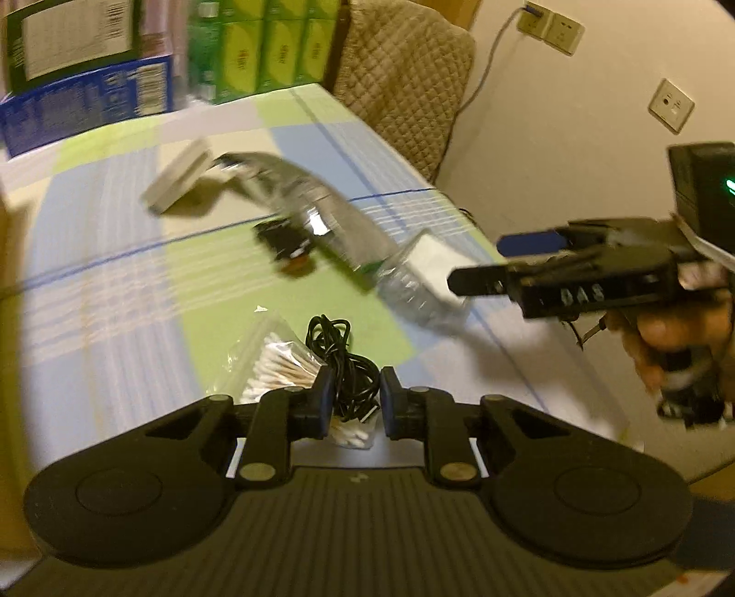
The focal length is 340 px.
Input: Estimate the camera's range to point (577, 347). In millimeters, please. Number only.
Output: 289
Input: Estimate the true distance between point (141, 307) and point (320, 108). In millimeters, please. Number only.
Output: 409
Input: Is point (547, 364) nearer to the camera than point (141, 307), or the other way round?
Output: point (141, 307)
Input: Which is nearer to the camera, would you say: point (395, 224) or point (320, 108)?
Output: point (395, 224)
Input: For this image, determine the depth of point (285, 299). In millimeters, please. Number only.
Output: 252
Input: I need to know if point (651, 295) is closer than 50 mm to the camera.
Output: No.
